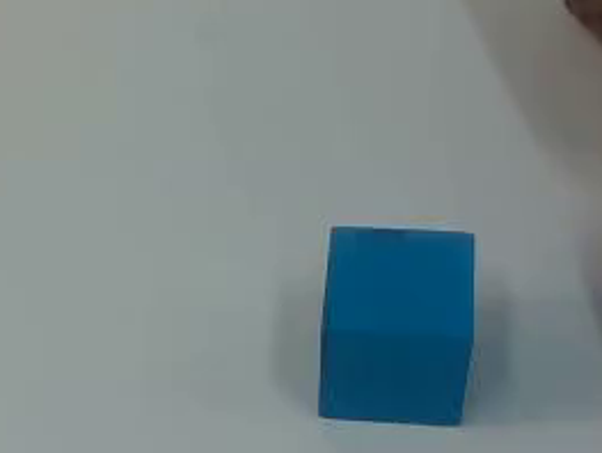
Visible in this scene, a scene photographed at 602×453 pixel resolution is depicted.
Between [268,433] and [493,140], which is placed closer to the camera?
[268,433]

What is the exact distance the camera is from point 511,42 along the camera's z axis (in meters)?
0.647

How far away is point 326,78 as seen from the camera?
63.0 centimetres

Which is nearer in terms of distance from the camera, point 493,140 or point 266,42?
point 493,140

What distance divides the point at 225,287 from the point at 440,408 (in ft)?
0.337

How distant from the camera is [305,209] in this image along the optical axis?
571 mm

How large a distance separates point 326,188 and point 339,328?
12.8cm

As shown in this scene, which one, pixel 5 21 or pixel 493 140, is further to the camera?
pixel 5 21

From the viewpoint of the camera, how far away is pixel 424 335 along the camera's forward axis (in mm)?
459

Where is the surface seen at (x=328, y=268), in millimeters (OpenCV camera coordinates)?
(9, 14, 482)

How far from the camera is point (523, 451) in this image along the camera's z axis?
0.485 metres

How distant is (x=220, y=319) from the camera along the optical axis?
0.528m

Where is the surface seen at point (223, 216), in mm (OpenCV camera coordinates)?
(-31, -4, 569)

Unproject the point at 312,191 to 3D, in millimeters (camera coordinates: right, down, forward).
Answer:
(5, -14, 578)

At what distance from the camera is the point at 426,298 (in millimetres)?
469

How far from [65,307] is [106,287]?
0.019 m

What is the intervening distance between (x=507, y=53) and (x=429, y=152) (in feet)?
0.241

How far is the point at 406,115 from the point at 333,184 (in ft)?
0.172

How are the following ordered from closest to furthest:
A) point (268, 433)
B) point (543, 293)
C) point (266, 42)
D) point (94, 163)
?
point (268, 433) < point (543, 293) < point (94, 163) < point (266, 42)

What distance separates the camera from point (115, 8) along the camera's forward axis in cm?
66.9

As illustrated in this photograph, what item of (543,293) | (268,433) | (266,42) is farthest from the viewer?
(266,42)

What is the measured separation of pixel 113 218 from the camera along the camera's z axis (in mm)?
568

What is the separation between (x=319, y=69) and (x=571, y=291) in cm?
16.4
